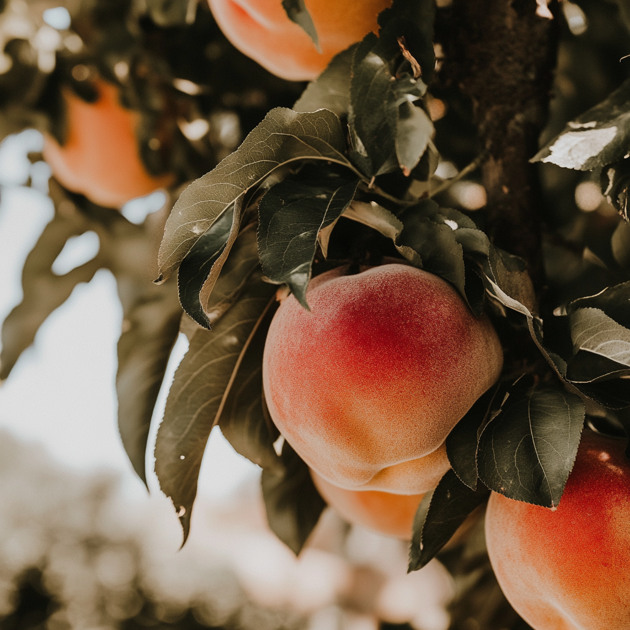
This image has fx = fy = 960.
How far does the small twig seen at column 461, row 173 lie from the point of view of this shot, in centimeters? Just the number.
33.2

What width must the gripper clear to close on the ripe red peach seen at column 376, row 374, in centimeters? Just the number.
6.8

I'm trying to figure out if the ripe red peach seen at column 376, row 374 or the green leaf seen at column 204, row 395 is closer to the camera. Which?
ripe red peach

